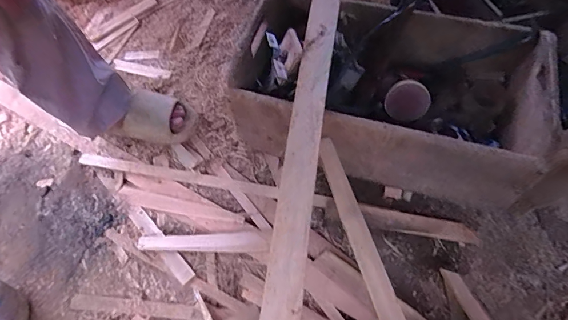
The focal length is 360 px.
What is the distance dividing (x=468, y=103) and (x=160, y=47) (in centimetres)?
83.2

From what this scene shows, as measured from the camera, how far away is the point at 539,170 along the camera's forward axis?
1.884 feet

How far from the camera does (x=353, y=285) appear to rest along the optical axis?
2.309ft

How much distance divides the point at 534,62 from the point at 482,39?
0.119 metres

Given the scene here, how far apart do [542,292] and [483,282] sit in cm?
11.6

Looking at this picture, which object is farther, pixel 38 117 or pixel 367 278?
pixel 38 117

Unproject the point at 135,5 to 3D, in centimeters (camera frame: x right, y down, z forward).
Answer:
(-45.2, -47.1, 108.9)

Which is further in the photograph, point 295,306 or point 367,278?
point 367,278

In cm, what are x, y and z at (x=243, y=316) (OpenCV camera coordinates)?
(-7.7, 30.1, 68.4)

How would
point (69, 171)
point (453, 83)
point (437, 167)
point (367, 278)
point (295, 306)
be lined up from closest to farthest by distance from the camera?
point (295, 306) → point (367, 278) → point (437, 167) → point (453, 83) → point (69, 171)

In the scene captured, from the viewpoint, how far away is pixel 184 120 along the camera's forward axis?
878 mm

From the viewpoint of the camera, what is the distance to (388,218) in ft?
2.507

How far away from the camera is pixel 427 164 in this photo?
67.7 cm

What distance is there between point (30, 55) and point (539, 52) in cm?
90.2

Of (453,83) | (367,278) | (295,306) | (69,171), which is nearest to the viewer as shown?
(295,306)

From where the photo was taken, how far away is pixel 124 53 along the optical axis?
3.401 feet

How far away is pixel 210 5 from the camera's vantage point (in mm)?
1091

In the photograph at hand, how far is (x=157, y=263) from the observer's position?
0.757 meters

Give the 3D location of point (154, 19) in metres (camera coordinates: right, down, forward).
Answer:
(-0.393, -0.426, 1.085)

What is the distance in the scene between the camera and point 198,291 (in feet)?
2.376

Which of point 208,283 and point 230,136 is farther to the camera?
point 230,136

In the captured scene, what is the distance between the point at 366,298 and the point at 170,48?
33.45 inches

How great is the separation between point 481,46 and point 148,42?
0.874 m
